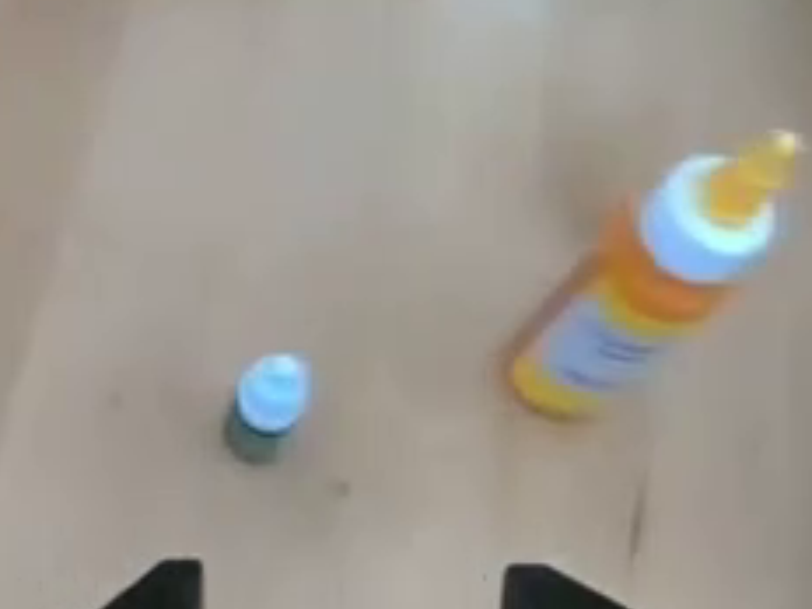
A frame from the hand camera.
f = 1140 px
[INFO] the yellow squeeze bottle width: 1.2 in.
